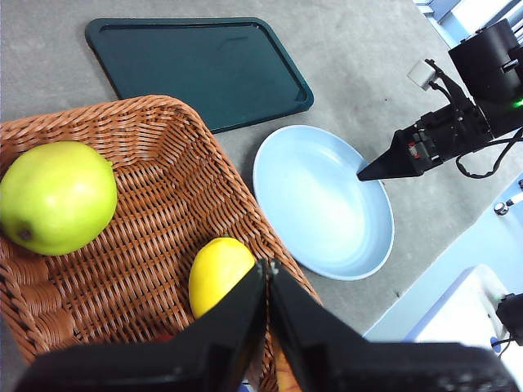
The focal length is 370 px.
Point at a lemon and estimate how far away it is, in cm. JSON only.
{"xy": [219, 271], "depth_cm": 28.6}
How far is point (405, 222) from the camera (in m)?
0.526
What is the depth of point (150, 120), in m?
0.340
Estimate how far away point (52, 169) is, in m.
0.243
